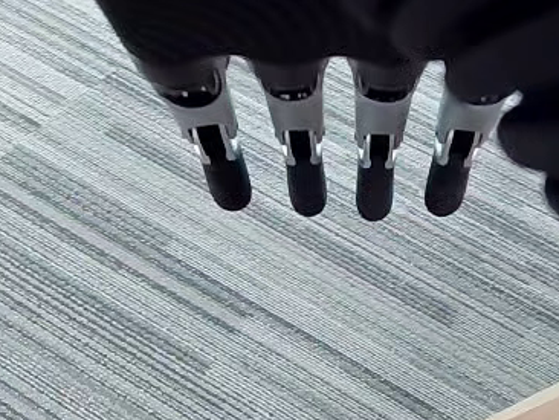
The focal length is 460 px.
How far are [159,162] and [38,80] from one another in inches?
9.14

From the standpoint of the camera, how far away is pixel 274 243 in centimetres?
61.2

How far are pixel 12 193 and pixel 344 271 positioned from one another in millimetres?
422

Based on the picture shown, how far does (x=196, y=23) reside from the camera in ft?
0.235

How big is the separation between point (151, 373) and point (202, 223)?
0.660ft

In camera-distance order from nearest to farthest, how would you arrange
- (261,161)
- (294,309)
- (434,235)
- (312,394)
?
(312,394) < (294,309) < (434,235) < (261,161)

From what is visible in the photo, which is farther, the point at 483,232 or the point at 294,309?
the point at 483,232

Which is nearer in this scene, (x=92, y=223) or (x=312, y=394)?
(x=312, y=394)

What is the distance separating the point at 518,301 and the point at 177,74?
1.905 feet

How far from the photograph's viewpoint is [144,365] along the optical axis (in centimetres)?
51.3

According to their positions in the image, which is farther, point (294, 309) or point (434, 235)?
point (434, 235)

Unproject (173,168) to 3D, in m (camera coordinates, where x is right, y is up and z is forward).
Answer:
(-0.140, 0.052, 0.681)

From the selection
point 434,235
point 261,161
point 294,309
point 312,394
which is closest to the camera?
point 312,394

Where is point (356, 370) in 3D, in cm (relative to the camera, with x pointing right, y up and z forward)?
(8.7, -18.3, 50.6)

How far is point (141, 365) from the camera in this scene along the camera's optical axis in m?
0.513

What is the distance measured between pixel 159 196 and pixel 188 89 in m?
0.553

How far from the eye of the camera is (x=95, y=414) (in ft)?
1.585

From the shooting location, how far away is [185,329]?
1.765ft

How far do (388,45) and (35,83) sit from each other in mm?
801

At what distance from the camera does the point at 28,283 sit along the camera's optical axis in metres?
0.572

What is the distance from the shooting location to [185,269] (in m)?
0.586

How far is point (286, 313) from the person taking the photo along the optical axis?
550 millimetres

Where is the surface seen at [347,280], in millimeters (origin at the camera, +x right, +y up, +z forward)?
(86, -89, 578)
